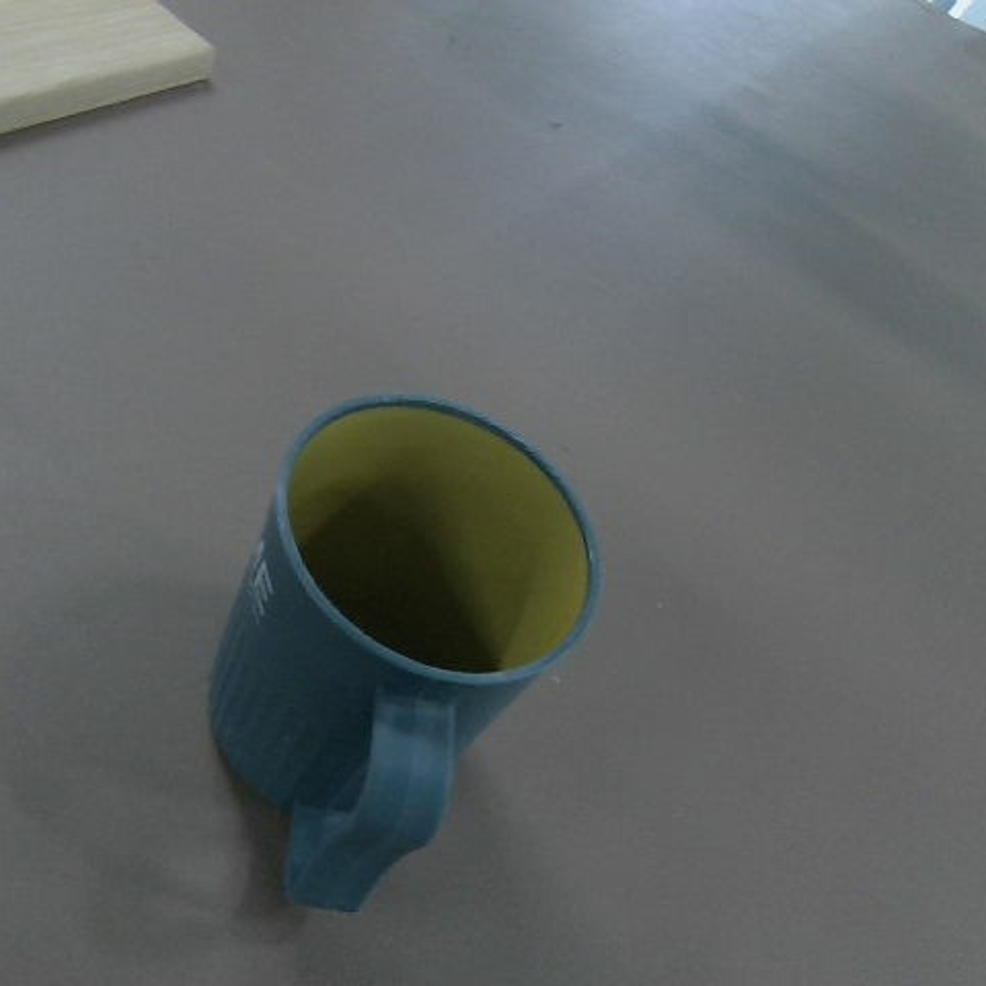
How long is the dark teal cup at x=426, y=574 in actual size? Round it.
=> Approx. 12 centimetres
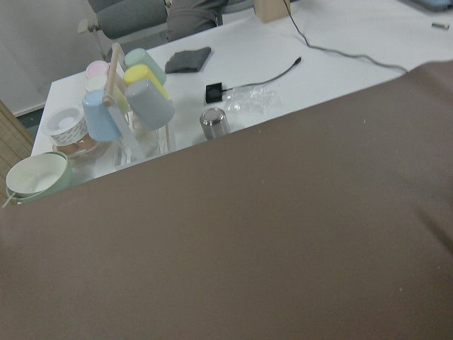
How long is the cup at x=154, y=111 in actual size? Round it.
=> Approx. 9 centimetres
